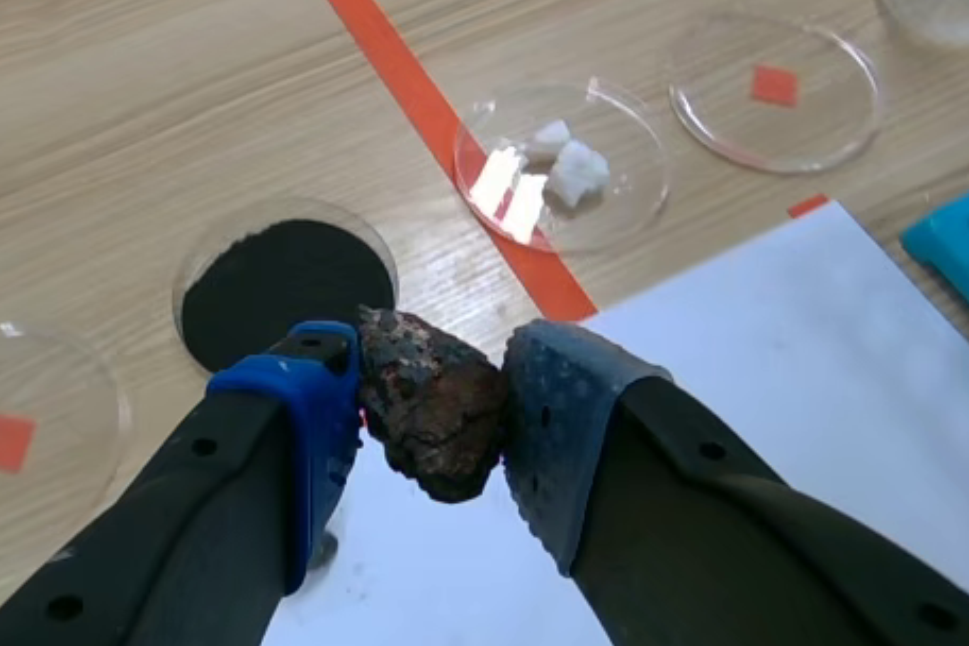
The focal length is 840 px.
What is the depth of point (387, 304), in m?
0.332
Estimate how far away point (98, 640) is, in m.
0.072
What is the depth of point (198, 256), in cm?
34.6
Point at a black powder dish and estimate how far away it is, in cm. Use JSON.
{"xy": [319, 264], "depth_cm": 34.1}
